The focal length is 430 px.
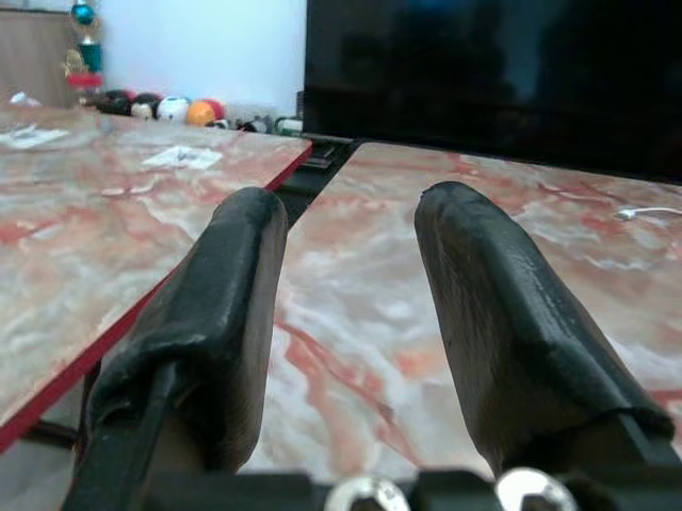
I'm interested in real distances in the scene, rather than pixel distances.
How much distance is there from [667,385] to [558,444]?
0.984ft

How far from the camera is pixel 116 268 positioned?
396 mm

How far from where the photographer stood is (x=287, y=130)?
135.9 cm

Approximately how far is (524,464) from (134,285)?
1.204 ft

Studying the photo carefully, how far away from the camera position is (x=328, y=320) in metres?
0.330

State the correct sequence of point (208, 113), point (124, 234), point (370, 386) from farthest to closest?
point (208, 113) → point (124, 234) → point (370, 386)

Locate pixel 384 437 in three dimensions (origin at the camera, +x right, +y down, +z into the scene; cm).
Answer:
(2.6, 11.0, 24.2)

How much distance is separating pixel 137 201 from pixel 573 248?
51.4 cm

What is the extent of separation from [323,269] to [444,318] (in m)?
0.309

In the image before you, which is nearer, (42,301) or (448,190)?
(448,190)

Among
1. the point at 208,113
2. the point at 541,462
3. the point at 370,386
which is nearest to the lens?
the point at 541,462

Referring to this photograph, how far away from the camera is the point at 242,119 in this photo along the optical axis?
4.795 ft

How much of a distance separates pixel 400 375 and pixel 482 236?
9.15 inches

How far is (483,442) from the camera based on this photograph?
2.99 inches

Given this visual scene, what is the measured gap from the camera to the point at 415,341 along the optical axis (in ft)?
1.035

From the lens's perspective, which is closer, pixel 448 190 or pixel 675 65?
pixel 448 190

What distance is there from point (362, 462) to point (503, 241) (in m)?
0.197

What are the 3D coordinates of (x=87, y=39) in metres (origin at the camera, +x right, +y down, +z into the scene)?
(-0.841, -0.685, 1.447)

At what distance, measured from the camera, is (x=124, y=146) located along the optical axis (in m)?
0.730

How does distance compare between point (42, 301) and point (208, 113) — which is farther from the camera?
point (208, 113)

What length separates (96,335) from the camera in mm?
316

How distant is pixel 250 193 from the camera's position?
0.089 metres

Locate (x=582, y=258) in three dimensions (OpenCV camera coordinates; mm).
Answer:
(260, 15, 452)
